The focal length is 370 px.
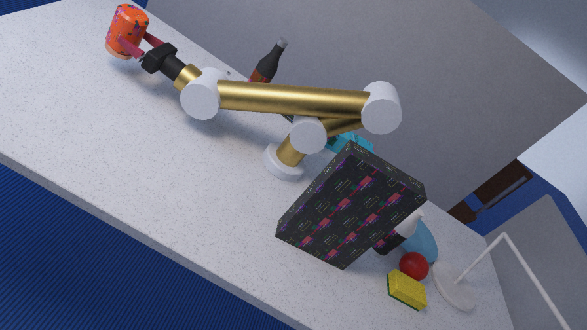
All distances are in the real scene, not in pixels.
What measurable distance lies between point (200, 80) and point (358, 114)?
380mm

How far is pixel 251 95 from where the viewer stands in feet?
2.914

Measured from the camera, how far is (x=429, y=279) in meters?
1.077

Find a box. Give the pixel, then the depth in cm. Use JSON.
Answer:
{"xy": [350, 207], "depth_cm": 78.2}

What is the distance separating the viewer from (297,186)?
1034mm

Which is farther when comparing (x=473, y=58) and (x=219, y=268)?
(x=473, y=58)

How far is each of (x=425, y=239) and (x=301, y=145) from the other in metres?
0.552

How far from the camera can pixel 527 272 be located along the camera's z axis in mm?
906

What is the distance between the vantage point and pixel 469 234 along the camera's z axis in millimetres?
1420

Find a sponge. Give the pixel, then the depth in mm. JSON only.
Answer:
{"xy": [406, 290], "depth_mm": 931}

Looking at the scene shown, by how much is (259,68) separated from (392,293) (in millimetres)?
719

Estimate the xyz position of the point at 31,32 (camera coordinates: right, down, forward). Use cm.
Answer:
(-61.5, -31.1, 87.9)

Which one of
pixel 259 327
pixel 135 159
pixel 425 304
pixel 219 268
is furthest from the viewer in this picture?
pixel 259 327

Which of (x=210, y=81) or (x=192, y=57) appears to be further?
(x=192, y=57)

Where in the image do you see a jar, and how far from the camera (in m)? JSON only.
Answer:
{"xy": [126, 27], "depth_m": 0.846}

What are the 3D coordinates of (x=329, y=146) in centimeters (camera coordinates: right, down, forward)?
(12.1, -6.1, 126.6)

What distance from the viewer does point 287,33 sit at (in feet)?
4.952

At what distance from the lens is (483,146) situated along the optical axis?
160.6 cm

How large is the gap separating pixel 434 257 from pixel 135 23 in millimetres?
1027

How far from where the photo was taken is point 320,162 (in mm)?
1186
